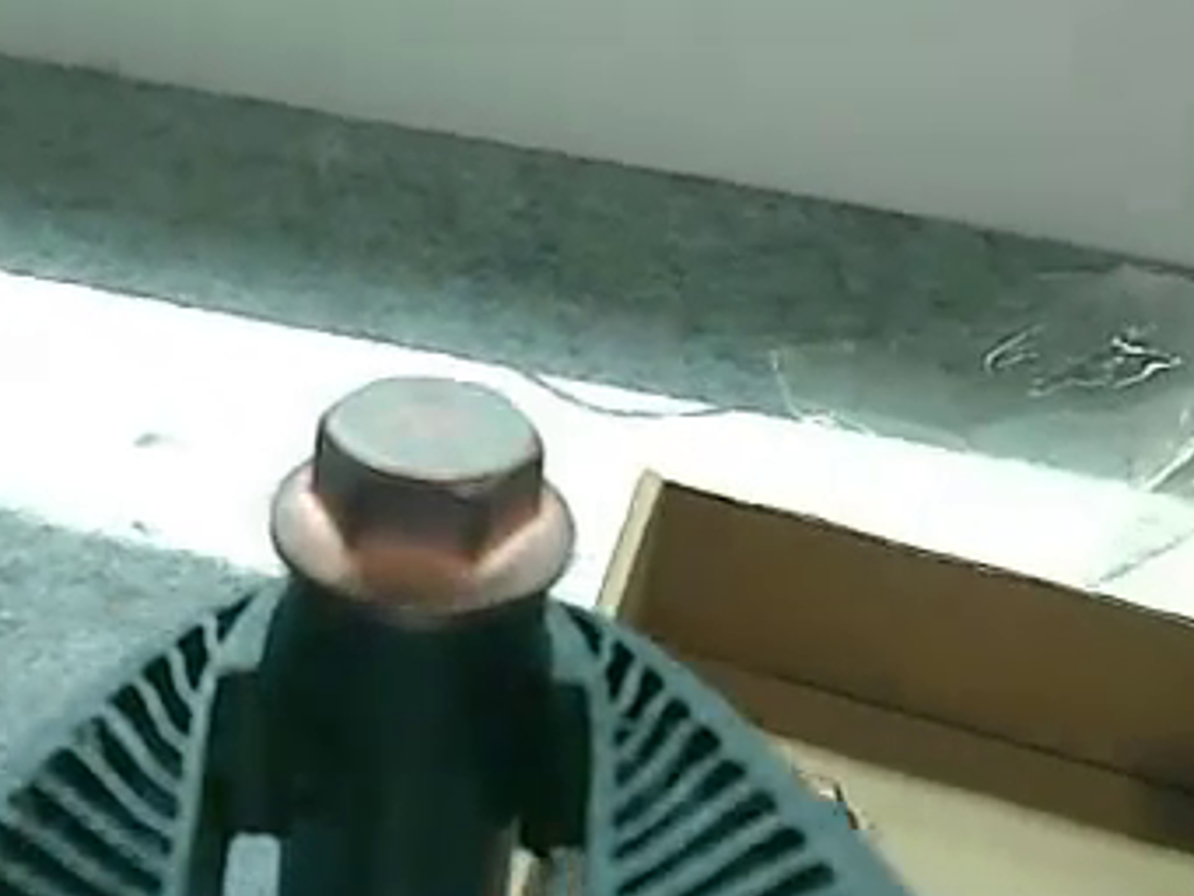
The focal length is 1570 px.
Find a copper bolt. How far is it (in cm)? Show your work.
Position in the image: (421, 516)
Edge pixels: (273, 534), (541, 467)
Size in pixels = √((541 - 273)² + (534 - 467)²) = 276 px
Real size ≈ 1.9 cm
Depth = focal length × real size / size in pixels = 1570 × 1.9 / 276 = 10.8 cm
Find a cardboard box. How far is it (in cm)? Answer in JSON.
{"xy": [1143, 806], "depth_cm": 34.0}
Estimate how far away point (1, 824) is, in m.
0.09
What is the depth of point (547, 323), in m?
0.46
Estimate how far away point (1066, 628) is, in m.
0.33
